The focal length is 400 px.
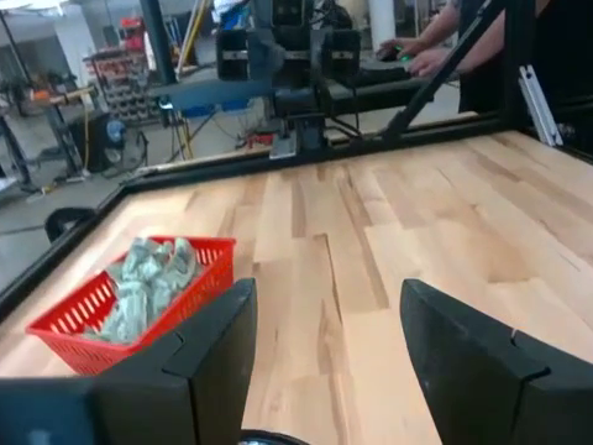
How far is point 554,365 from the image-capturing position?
6.2 cm

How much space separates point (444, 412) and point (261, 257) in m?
0.282

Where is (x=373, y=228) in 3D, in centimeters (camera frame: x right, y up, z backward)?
(7.1, -0.5, -36.7)

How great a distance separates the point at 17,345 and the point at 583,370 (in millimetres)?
399

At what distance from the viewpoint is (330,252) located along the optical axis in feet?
1.136

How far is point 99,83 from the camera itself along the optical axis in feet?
10.049

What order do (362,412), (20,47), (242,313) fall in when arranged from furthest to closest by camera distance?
(20,47) → (362,412) → (242,313)

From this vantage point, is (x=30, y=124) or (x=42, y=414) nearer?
(x=42, y=414)

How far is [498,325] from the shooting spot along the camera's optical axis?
77 mm

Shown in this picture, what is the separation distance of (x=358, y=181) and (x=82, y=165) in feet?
10.427

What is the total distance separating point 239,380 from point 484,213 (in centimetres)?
33.4

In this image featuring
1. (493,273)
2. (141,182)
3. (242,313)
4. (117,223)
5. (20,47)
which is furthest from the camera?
(20,47)

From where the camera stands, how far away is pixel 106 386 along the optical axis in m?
0.036

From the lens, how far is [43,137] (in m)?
3.232

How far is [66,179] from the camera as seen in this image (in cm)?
295.3

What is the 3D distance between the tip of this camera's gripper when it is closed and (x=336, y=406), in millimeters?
141

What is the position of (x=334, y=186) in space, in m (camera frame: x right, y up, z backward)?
(0.042, 0.041, -0.451)

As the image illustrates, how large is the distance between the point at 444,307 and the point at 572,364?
0.027m

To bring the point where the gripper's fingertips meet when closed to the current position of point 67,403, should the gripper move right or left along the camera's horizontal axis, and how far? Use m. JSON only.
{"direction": "left", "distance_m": 0.030}

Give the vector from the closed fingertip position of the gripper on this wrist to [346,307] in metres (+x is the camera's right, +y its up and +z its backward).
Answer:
(0.027, -0.041, -0.178)

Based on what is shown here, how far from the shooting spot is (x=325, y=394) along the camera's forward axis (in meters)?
0.230

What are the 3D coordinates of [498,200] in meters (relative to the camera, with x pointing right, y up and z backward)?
(0.188, 0.020, -0.372)

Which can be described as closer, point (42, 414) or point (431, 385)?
point (42, 414)

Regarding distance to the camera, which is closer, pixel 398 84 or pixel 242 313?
pixel 242 313

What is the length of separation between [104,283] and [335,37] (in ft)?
1.265

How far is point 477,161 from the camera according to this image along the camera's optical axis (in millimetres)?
448

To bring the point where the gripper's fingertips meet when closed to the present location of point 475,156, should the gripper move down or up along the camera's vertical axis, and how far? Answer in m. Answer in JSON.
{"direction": "up", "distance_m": 0.096}
